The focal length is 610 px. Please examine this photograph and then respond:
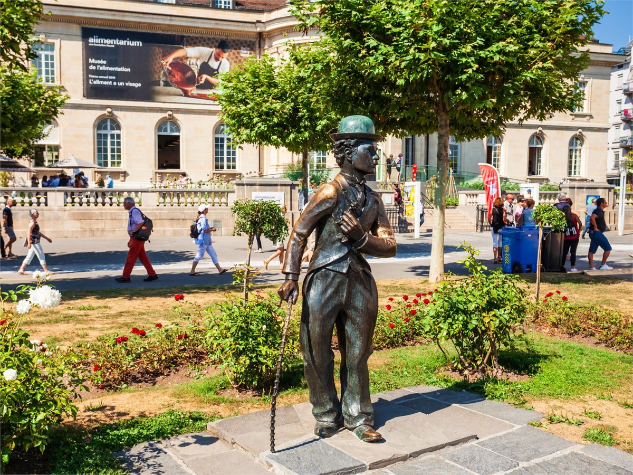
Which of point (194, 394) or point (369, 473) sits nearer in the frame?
point (369, 473)

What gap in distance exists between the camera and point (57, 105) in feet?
63.6

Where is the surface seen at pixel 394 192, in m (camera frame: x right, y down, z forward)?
(3.76, -2.15, 29.33)

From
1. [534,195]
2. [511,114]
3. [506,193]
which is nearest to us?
[511,114]

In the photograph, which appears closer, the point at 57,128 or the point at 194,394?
the point at 194,394

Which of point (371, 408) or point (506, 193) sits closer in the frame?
point (371, 408)

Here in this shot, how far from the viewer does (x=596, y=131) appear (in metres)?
45.3

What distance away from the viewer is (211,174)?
38562 millimetres

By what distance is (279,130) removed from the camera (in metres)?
20.0

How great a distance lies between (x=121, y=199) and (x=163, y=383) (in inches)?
754

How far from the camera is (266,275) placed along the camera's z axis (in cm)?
1358

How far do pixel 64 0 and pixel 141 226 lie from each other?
28771 millimetres

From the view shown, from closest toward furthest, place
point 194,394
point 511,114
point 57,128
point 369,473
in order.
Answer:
point 369,473 → point 194,394 → point 511,114 → point 57,128

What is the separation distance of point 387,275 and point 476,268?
7.32m

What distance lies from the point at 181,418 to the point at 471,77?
7787mm

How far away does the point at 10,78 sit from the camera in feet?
57.1

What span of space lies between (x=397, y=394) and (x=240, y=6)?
4084 cm

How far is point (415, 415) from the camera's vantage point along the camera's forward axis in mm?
4895

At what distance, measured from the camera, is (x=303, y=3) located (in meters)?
12.9

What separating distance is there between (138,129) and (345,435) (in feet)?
116

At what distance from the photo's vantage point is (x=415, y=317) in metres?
8.12

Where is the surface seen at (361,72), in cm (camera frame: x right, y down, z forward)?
(83, -303, 1114)

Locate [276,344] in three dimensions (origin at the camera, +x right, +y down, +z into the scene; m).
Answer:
(-0.38, 1.01, 5.73)
